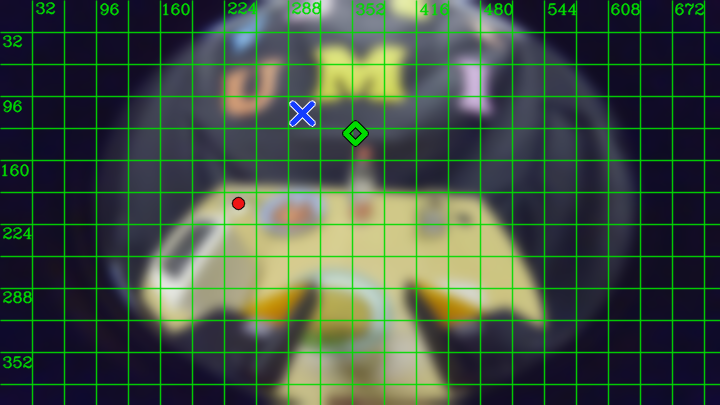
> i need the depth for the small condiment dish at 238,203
Estimated at 20.4 in.
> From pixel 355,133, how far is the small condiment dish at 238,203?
Around 20.7 in.
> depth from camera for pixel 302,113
The depth is 23.4 in.
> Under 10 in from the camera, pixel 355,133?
No
